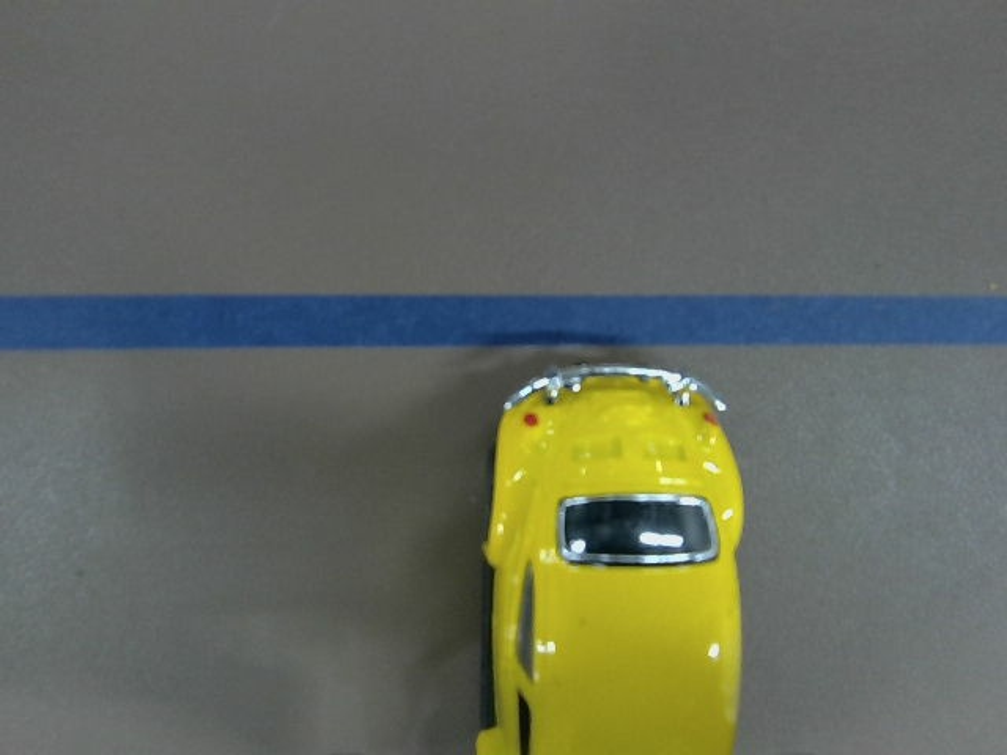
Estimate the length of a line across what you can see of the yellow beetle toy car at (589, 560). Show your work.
Actual size ≈ 4.2 cm
Edges: (485, 558), (736, 563)
Apparent size = √((736 - 485)² + (563 - 558)²) = 251 px
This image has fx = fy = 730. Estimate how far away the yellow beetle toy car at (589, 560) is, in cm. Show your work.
Distance from the camera = focal length × actual size / apparent size = 730 × 4.2 / 251 = 12.2 cm
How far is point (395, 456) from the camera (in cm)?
14.6
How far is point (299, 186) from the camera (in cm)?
13.6
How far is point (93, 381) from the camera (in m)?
0.139
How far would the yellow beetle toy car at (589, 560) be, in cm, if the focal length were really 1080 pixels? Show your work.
Distance from the camera = focal length × actual size / apparent size = 1080 × 4.2 / 251 = 18.1 cm
